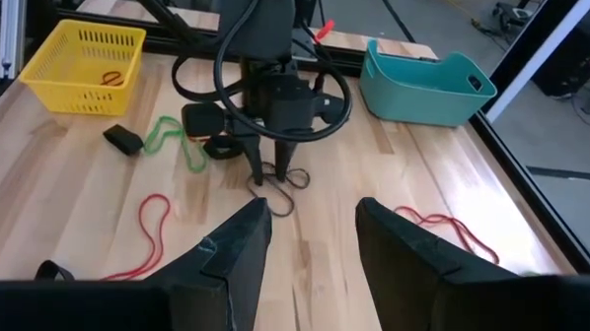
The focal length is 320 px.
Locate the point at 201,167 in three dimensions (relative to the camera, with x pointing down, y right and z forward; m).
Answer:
(0.003, -0.114, 0.391)

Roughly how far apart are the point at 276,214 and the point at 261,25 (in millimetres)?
204

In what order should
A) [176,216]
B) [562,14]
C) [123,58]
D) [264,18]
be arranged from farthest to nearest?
[562,14] → [123,58] → [176,216] → [264,18]

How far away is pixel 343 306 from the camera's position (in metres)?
0.314

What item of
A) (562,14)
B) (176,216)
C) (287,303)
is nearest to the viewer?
(287,303)

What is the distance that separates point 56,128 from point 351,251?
0.383 m

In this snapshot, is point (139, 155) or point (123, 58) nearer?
point (139, 155)

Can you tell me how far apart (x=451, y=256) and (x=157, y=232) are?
1.022ft

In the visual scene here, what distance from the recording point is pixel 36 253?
0.285 metres

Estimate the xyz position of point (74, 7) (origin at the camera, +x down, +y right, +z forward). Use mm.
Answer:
(-293, -408, 573)

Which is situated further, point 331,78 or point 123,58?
point 331,78

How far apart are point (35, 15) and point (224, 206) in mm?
414

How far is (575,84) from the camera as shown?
266.5 cm

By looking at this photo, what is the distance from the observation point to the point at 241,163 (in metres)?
0.409

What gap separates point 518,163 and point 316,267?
1.260 ft

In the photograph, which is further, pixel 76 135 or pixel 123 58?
pixel 123 58

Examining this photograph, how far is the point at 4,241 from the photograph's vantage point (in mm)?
285

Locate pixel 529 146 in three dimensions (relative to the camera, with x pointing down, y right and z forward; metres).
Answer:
(-0.129, 1.568, 2.169)

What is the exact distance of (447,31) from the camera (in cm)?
321.2

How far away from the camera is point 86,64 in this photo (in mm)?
470

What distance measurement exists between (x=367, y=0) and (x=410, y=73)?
3240mm

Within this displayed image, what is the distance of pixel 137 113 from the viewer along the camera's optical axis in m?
0.430

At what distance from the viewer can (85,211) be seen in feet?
1.056
